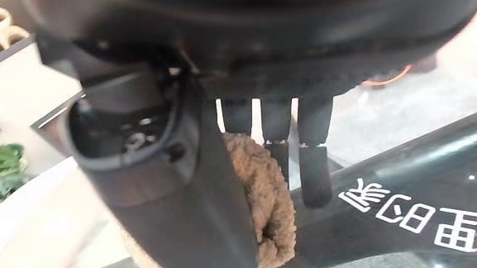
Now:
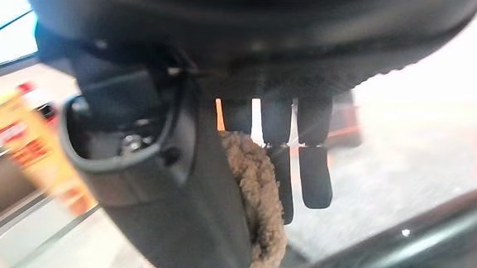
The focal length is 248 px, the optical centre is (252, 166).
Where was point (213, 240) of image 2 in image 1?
on the gripper
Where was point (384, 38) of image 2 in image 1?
on the gripper
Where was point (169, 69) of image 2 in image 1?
on the gripper
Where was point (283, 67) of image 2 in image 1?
on the gripper
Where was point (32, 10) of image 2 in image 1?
on the gripper
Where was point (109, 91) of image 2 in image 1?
on the gripper
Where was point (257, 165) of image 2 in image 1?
moved
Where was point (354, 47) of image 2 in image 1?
on the gripper
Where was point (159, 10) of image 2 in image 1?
on the gripper
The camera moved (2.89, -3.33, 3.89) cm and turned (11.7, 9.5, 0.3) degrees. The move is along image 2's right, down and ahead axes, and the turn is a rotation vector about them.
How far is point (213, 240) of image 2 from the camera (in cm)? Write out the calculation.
Match in image 1: it moves with the camera, so can't triangulate
Depth ≈ 6.9 cm
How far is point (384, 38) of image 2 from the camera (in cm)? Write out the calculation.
Match in image 1: it moves with the camera, so can't triangulate
Depth ≈ 5.1 cm
